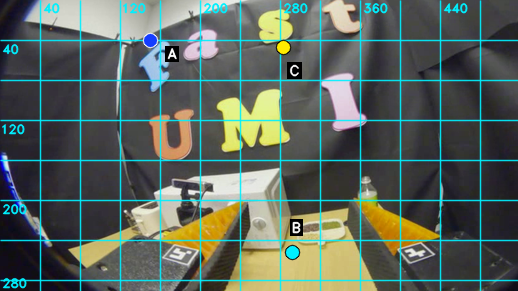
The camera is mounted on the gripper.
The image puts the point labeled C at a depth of 0.908 meters.
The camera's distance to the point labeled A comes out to 0.994 meters.
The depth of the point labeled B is 0.532 meters.
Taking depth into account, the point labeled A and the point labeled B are 1.469 meters apart.
